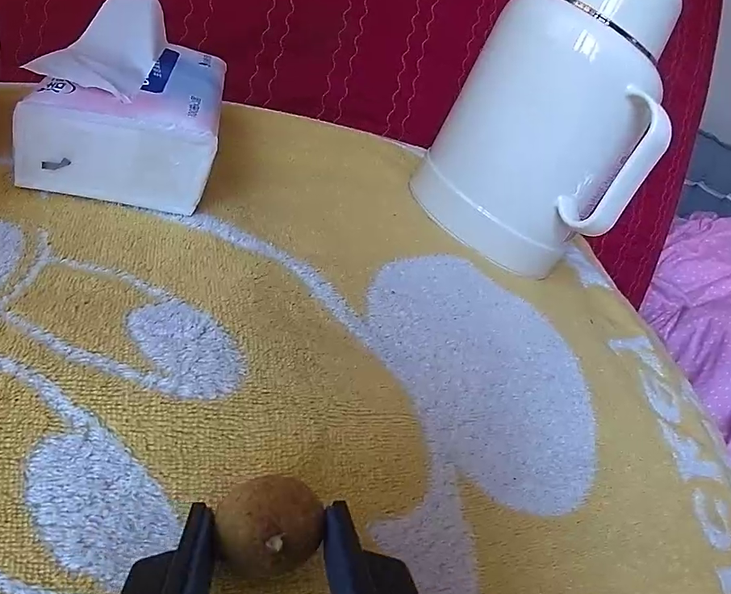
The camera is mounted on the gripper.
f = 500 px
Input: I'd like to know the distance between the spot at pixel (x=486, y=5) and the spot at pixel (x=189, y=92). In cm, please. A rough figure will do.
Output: 65
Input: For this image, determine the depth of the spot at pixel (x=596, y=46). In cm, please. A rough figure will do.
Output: 25
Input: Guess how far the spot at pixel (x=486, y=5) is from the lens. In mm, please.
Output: 678
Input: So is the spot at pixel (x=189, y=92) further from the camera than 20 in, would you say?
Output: No
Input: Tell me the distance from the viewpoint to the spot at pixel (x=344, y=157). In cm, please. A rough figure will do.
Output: 34
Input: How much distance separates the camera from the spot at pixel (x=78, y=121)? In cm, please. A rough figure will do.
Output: 18
